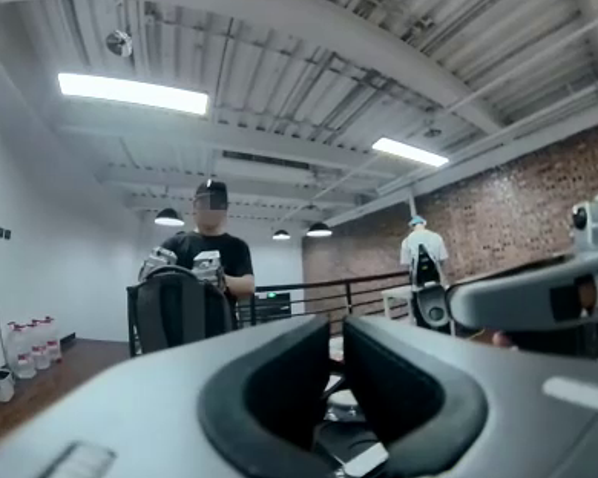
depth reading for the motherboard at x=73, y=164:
Not found.
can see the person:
Yes.
